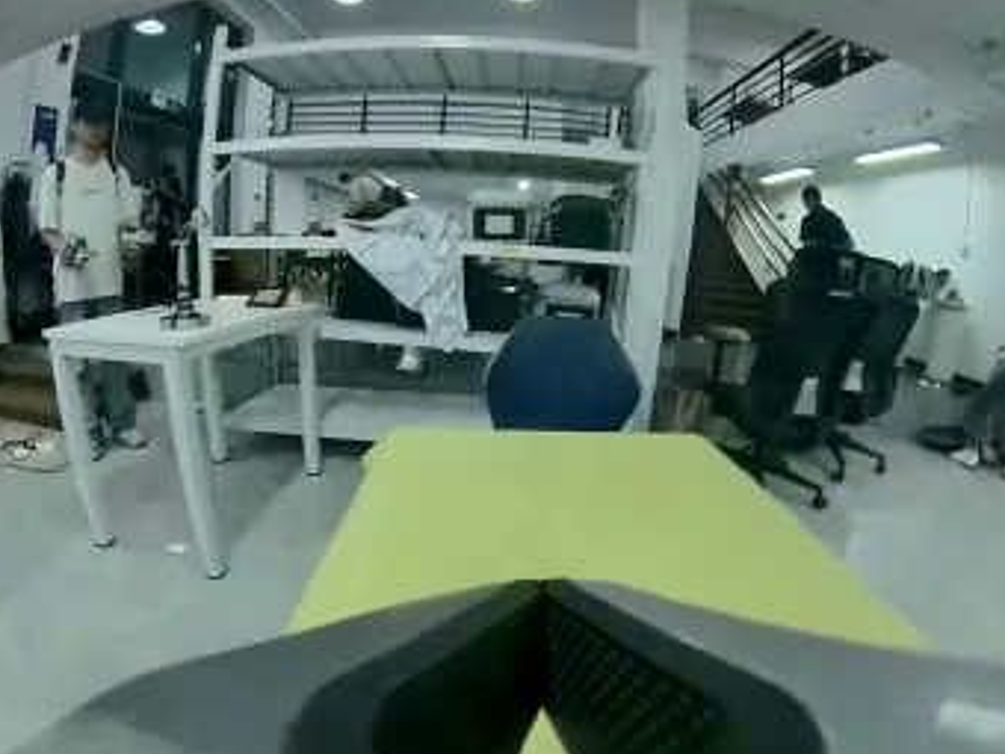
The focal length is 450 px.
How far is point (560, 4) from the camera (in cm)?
589.3
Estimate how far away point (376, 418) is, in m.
2.144
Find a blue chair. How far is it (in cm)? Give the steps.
Location: (563, 377)
Endpoints: (486, 374), (634, 374)
Apparent size = 634 - 486 = 148 px
Real size: about 42.0 cm
Depth = focal length * real size / apparent size = 450 * 42.0 / 148 = 127.7 cm
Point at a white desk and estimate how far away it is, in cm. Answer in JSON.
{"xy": [175, 341], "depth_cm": 97.2}
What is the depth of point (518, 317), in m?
2.052
